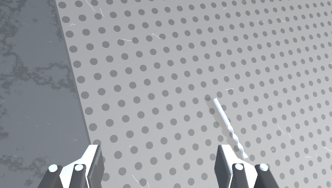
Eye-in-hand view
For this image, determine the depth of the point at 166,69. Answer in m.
0.239 m
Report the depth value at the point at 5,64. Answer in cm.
101.8 cm
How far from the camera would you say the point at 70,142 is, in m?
1.020 m
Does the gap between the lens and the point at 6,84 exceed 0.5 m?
yes
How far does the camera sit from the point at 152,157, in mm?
214 mm
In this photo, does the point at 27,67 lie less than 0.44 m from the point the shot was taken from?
no
